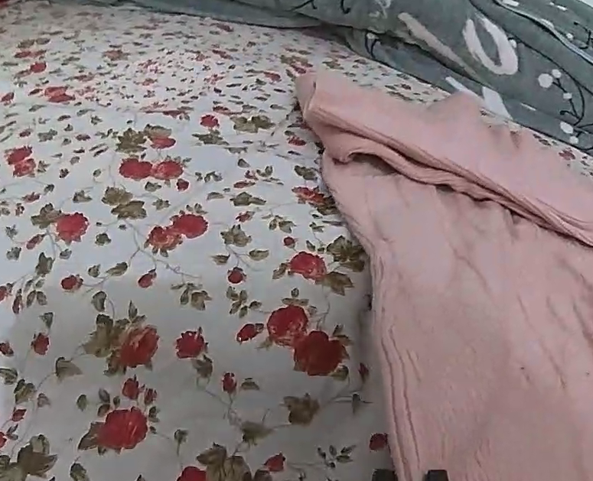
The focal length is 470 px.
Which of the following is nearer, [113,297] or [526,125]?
[113,297]

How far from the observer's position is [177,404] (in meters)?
0.199

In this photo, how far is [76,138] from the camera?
0.303 m

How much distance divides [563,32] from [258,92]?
468 millimetres

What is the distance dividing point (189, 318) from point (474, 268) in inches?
5.56

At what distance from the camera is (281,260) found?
0.251m

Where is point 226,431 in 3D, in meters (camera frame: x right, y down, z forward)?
(-0.034, 0.082, 0.195)

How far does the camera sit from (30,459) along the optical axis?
17.4 centimetres

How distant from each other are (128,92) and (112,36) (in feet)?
0.585

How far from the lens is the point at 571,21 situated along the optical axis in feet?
2.083

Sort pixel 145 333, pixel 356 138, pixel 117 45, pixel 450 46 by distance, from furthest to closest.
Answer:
pixel 450 46, pixel 117 45, pixel 356 138, pixel 145 333

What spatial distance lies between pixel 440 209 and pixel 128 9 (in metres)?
0.564

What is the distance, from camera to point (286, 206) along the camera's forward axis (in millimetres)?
288

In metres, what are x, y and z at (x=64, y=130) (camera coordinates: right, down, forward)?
(-0.170, -0.088, 0.308)

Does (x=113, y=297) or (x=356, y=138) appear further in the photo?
(x=356, y=138)

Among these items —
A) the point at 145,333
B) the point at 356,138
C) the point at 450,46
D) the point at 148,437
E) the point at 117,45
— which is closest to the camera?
the point at 148,437

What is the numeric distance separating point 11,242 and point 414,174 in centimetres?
24.5

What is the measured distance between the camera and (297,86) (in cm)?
41.9

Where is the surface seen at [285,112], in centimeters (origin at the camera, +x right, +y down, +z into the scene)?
(-1.3, -11.2, 40.1)

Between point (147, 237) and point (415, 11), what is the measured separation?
47.7 cm

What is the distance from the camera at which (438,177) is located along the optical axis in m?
0.297

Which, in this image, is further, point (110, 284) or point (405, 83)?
point (405, 83)

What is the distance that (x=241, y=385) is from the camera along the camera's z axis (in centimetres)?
20.6
